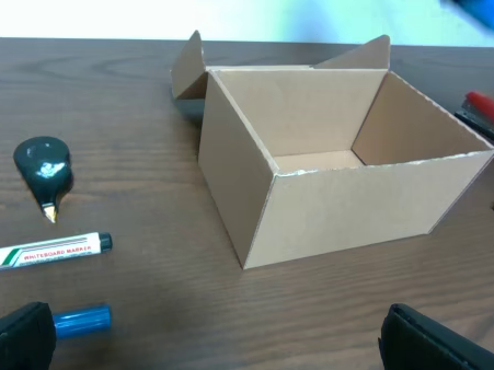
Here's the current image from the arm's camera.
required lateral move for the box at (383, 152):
right
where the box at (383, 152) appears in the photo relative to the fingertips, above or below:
above
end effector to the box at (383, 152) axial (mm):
284
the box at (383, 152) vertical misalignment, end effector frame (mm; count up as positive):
-49
